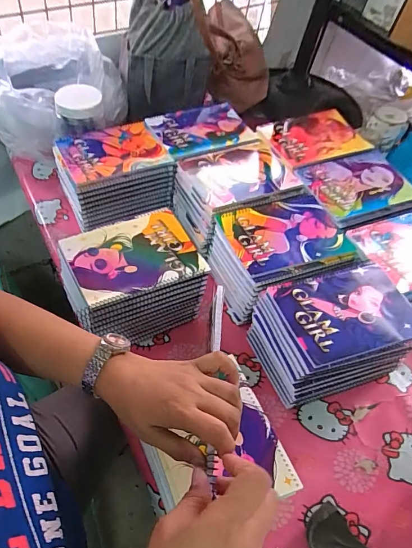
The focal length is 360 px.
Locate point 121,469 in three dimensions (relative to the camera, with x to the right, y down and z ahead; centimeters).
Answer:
(-28.9, 67.8, 108.8)

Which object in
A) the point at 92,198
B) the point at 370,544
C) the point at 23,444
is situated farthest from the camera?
the point at 92,198

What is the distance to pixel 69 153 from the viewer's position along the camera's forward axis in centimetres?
75.3

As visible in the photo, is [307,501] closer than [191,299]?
Yes

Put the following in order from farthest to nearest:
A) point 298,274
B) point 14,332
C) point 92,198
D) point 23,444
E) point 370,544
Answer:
point 92,198 > point 298,274 > point 370,544 > point 14,332 > point 23,444

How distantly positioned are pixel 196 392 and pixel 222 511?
106 mm

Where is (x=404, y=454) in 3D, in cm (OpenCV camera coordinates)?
(30.4, 28.6, 55.7)

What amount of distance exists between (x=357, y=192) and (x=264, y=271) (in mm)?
291

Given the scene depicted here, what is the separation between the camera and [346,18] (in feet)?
3.94

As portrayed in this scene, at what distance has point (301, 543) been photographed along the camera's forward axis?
17.21 inches

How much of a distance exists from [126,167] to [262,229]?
0.28 metres

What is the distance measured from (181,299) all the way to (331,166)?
43.1 cm

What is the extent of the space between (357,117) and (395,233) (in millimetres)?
478

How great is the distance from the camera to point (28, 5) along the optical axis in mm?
949

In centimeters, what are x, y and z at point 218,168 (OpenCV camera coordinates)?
(1.1, -17.9, 77.6)

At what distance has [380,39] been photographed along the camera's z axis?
1153 millimetres

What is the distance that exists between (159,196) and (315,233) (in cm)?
32.4

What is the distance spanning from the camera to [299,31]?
4.241 feet

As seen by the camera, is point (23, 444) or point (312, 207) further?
point (312, 207)

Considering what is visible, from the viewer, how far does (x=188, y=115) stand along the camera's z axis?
0.91 m

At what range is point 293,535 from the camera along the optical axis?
1.449 feet

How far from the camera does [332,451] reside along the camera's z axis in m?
0.54

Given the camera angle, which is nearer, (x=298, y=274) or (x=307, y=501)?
(x=307, y=501)
